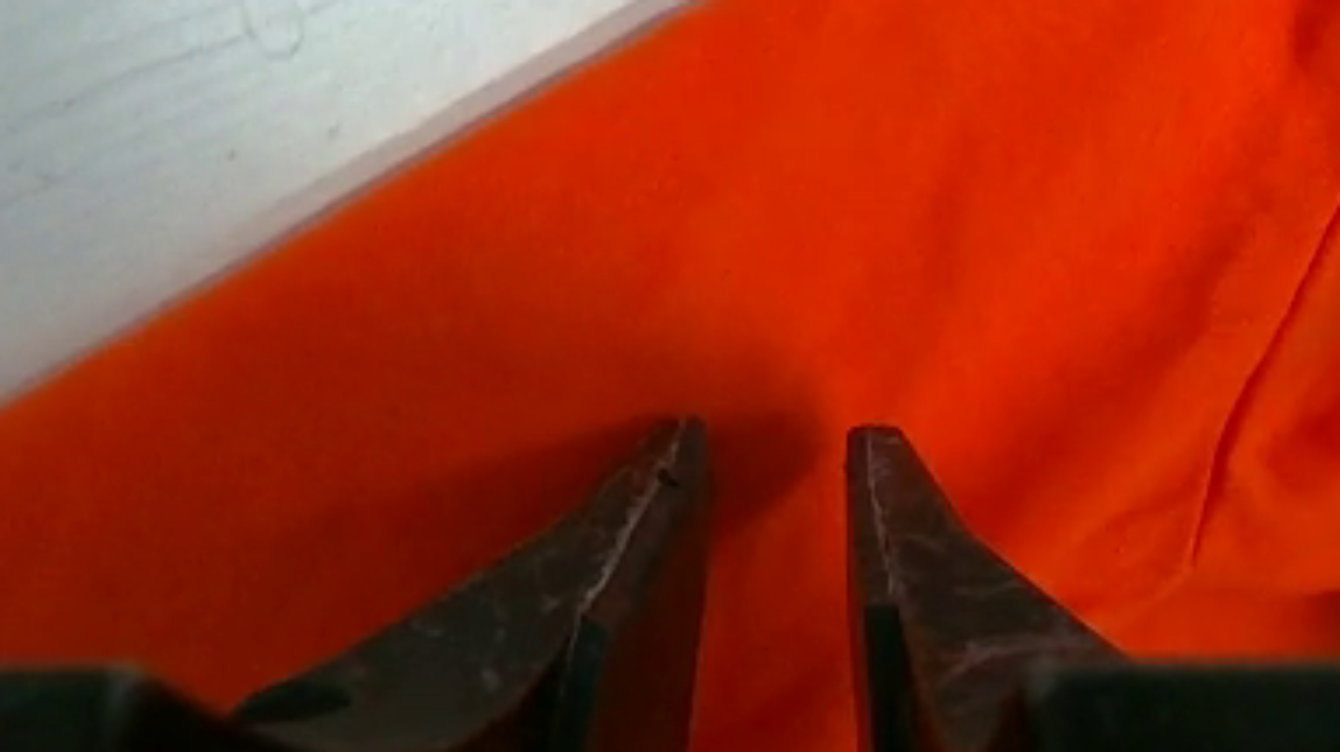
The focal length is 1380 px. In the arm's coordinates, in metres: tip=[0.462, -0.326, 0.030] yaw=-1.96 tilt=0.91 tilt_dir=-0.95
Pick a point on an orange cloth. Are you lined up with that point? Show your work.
Orange cloth: pixel (1292, 155)
Going straight down, the gripper lands at: (753, 447)
Gap right in the image ≈ 0.081 m
Gap up in the image ≈ 0.030 m
Image right, in the arm's axes = (cos(yaw), sin(yaw)) = (cos(-1.96), sin(-1.96)) = (-0.379, -0.925)
Image up, in the arm's axes = (-sin(yaw), cos(yaw)) = (0.925, -0.379)
Move = gap right × image right + gap up × image up = 0.081 × (-0.379, -0.925) + 0.030 × (0.925, -0.379) = (-0.003, -0.086) m
Goal = tip + move = (0.462, -0.326) + (-0.003, -0.086) = (0.459, -0.412) m
Distance to move = √((-0.003)² + (-0.086)²) = 0.086 m
Lined up (within 0.02 m)? 0.086 ≥ 0.02, so no
